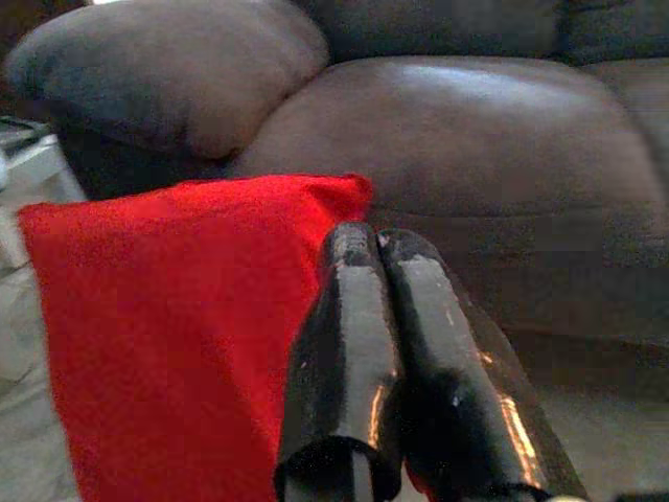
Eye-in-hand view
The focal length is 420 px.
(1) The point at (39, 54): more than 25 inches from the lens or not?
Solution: No
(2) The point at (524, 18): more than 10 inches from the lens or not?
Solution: Yes
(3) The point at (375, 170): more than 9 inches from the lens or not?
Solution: Yes
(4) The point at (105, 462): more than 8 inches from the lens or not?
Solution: Yes
